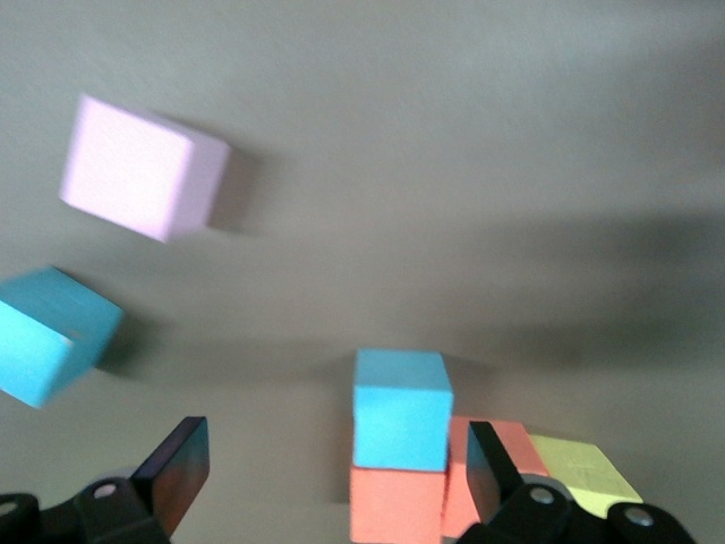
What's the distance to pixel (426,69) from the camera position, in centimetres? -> 28 cm
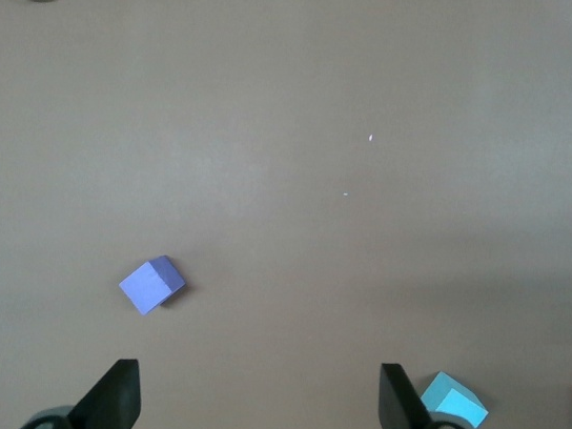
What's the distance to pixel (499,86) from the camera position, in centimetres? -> 59 cm
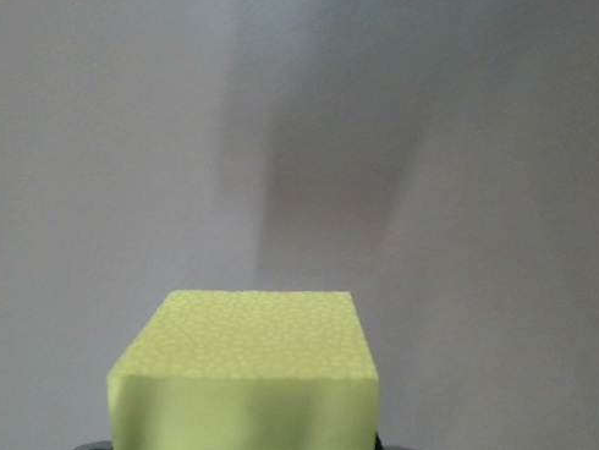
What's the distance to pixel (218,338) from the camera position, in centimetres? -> 12 cm
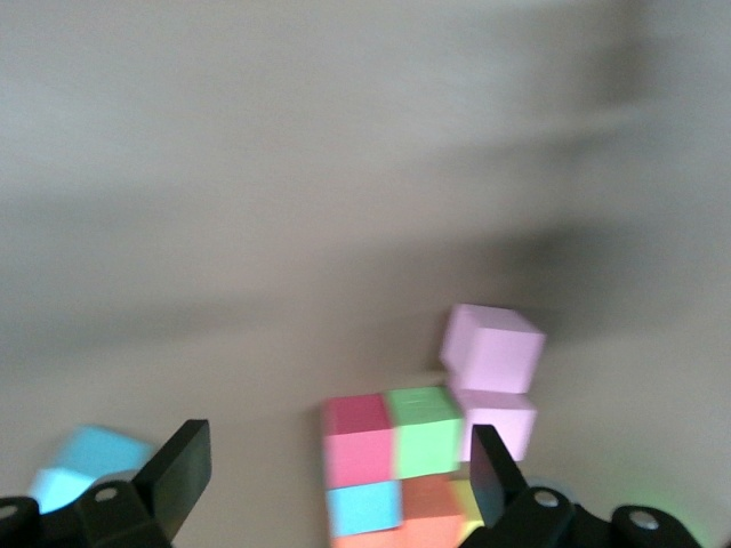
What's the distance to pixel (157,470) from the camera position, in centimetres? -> 12 cm
